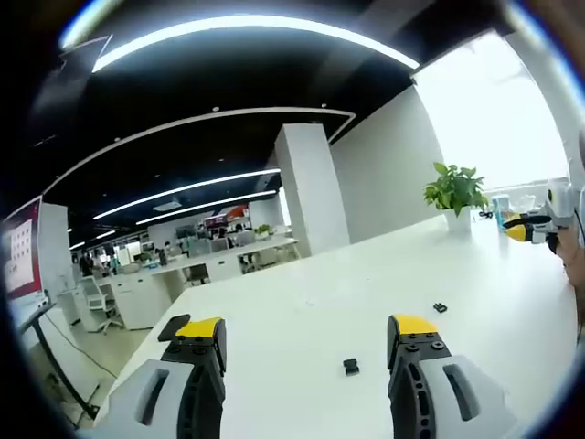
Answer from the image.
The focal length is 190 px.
When you look at this photo, can you tell me which of the two, the worktop at (x=366, y=283) or the spot at (x=233, y=216), is positioned farther away from the camera that took it? -> the spot at (x=233, y=216)
When you look at this photo, can you tell me which of the two, the spot at (x=266, y=160) or the spot at (x=255, y=110), is positioned farther away from the camera that took it? -> the spot at (x=266, y=160)
When you look at this photo, can you tell me which of the two, the spot at (x=445, y=297) or the spot at (x=356, y=133), is positioned farther away from the camera that took it? -> the spot at (x=356, y=133)
